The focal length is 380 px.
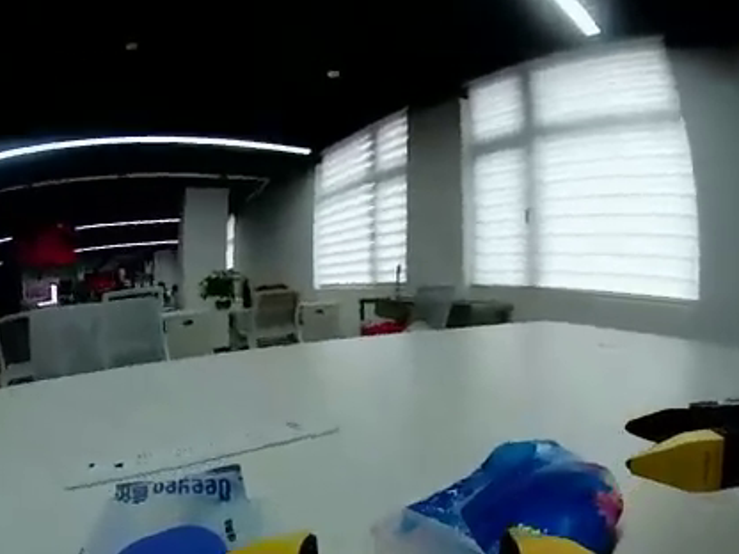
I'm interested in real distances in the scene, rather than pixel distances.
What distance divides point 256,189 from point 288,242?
1584 millimetres

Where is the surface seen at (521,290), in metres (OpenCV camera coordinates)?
(1.037, 0.065, 2.447)

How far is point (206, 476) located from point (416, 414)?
0.27 meters

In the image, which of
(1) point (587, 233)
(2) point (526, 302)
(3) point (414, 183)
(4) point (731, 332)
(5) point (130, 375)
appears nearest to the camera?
(5) point (130, 375)

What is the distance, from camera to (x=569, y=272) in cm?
215.0

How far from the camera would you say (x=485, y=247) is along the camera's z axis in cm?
273.2

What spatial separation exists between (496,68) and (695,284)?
222.7 centimetres

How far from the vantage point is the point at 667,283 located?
5.257ft

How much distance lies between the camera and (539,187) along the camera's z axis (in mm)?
2358

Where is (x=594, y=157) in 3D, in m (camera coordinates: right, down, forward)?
(1.365, -0.845, 2.007)

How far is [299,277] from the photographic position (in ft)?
17.21

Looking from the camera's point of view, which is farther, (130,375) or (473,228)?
(473,228)

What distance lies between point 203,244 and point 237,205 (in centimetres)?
124.7

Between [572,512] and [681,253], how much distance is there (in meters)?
2.12

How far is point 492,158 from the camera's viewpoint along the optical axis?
269.4 centimetres

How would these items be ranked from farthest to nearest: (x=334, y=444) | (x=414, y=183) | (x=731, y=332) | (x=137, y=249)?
(x=137, y=249) > (x=414, y=183) > (x=731, y=332) > (x=334, y=444)

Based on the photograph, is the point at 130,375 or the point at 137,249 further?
the point at 137,249

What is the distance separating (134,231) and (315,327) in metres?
4.00

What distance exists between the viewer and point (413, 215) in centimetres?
340.5

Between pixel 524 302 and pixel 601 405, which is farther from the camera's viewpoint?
pixel 524 302

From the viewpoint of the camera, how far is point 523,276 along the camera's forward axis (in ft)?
8.04

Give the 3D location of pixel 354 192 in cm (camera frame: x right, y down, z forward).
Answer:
(-18.6, -97.5, 426.7)

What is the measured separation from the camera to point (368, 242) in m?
4.00
